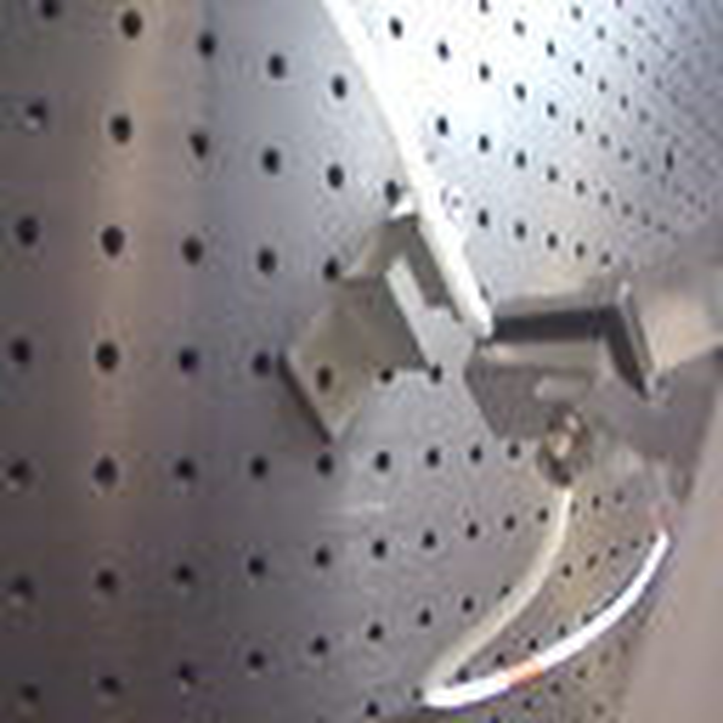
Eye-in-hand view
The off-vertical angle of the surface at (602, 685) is 90 deg.
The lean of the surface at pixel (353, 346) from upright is 89 deg.
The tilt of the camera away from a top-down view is 36 deg.
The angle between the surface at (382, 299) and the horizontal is 90 deg.
